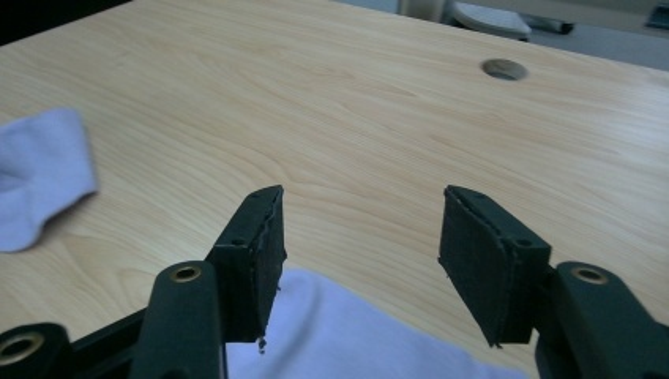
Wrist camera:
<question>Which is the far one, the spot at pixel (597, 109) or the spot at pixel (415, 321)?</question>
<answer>spot at pixel (597, 109)</answer>
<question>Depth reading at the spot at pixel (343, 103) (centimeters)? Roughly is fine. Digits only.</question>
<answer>33</answer>
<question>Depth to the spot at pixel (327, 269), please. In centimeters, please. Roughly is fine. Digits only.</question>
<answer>21</answer>
